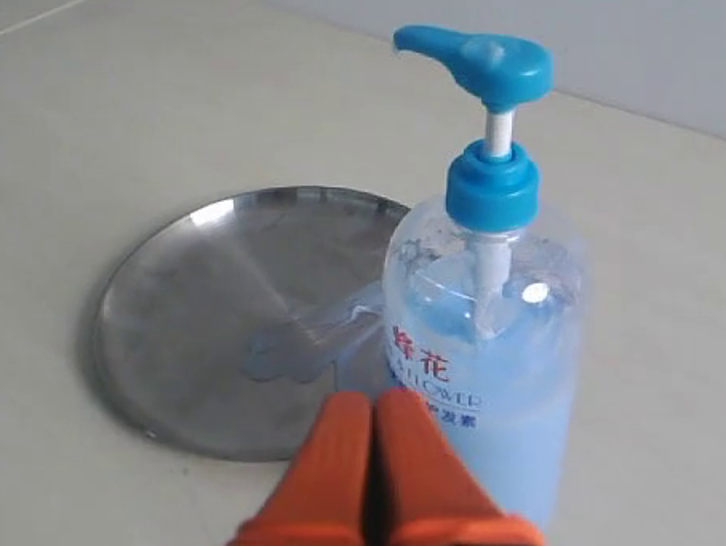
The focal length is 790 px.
- Where along the depth axis is the surface at column 90, row 268, counting from the camera, in mm? Roughly is fine. Answer in JSON.
- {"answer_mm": 597}
- soap visible? Answer in JSON.
- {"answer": true}
- Camera-to-bottle @ column 485, row 329 range, in mm? Roughly is fine. Answer in JSON.
- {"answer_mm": 306}
- Which would the camera see as farther away: the surface at column 477, row 208 or the surface at column 47, row 183? Answer in JSON.
- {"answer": "surface at column 47, row 183"}
